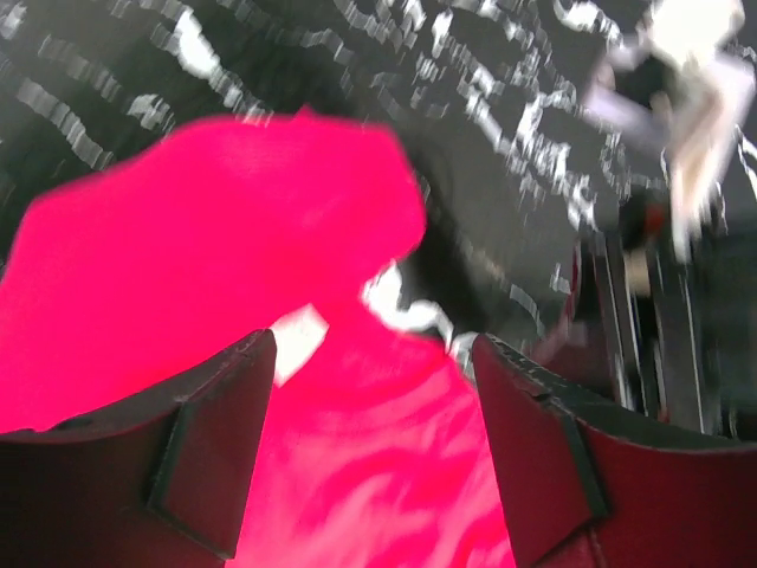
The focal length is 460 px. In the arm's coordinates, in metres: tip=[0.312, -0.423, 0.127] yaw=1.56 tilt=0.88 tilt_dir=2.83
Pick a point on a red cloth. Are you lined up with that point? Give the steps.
Red cloth: pixel (154, 260)
Where the gripper would land if lowered vertically: (308, 315)
Offset right in the picture ≈ -0.074 m
Offset up in the picture ≈ 0.028 m
Picture right, in the arm's axes = (cos(yaw), sin(yaw)) = (cos(1.56), sin(1.56)) = (0.011, 1.000)
Picture up, in the arm's axes = (-sin(yaw), cos(yaw)) = (-1.000, 0.011)
Move = offset right * picture right + offset up * picture up = -0.074 * (0.011, 1.000) + 0.028 * (-1.000, 0.011) = (-0.029, -0.074) m
Target = tip + move = (0.312, -0.423) + (-0.029, -0.074) = (0.283, -0.497) m
Distance to move = sqrt((-0.029)^2 + (-0.074)^2) = 0.079 m
Lined up (within 0.02 m)? 0.079 >= 0.02, so no
